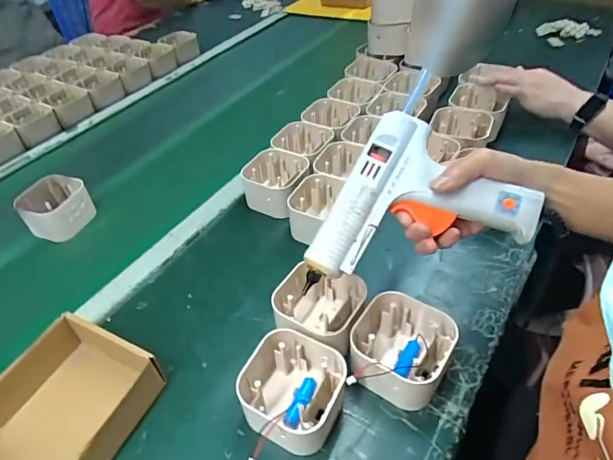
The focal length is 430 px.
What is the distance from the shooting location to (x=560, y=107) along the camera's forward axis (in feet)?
2.310

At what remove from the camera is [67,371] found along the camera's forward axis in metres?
0.476

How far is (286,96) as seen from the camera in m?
1.007

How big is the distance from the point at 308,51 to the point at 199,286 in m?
0.747

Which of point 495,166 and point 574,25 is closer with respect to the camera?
point 495,166

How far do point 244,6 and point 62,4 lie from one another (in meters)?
1.336

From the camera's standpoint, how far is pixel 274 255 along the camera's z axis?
60.7 centimetres

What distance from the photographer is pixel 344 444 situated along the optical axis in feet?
1.336

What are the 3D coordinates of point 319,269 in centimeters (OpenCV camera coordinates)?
(1.2, 3.6, 39.5)

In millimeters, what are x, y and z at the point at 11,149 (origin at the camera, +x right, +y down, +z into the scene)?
(-591, -161, 807)

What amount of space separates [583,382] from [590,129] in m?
0.537

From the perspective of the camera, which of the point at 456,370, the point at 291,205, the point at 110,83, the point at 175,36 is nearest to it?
the point at 456,370

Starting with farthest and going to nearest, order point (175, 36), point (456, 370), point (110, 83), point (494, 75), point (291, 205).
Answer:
1. point (175, 36)
2. point (110, 83)
3. point (494, 75)
4. point (291, 205)
5. point (456, 370)

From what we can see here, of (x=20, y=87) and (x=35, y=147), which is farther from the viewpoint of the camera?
(x=20, y=87)

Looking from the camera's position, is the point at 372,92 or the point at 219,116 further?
the point at 219,116

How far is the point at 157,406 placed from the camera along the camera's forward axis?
43.4 cm

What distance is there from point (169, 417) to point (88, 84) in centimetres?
80.6

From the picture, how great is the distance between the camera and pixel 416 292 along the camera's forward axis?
53.7 cm

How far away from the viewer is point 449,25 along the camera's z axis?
95.3 cm

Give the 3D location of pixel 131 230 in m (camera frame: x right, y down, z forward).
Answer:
(-0.286, 0.001, 0.674)

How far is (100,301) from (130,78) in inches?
26.89

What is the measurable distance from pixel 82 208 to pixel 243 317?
1.090 feet

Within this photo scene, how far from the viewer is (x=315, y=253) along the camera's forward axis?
0.396m
